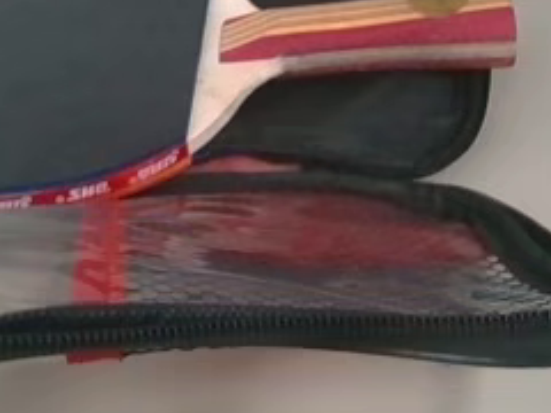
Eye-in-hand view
<question>How far do you reckon the table tennis paddle at pixel (79, 74) is from the wooden handle at pixel (455, 26)?</question>
<answer>13.1 cm.</answer>
